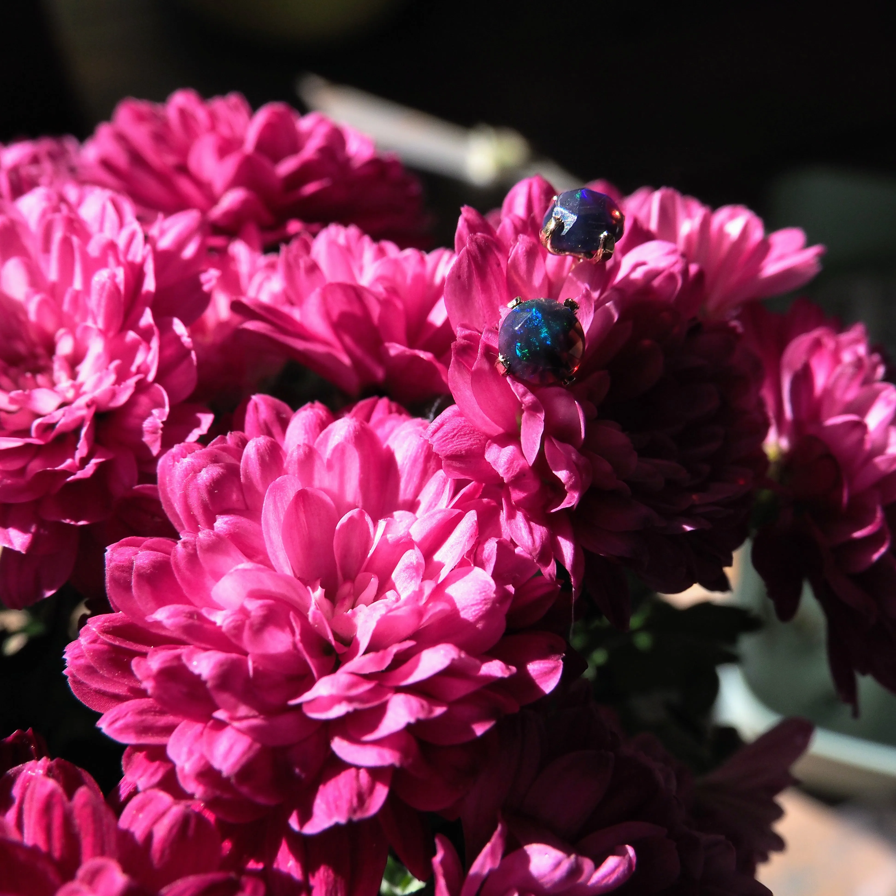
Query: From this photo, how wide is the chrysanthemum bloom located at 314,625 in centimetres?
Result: Around 4 centimetres
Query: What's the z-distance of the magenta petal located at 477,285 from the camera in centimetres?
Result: Around 12 centimetres
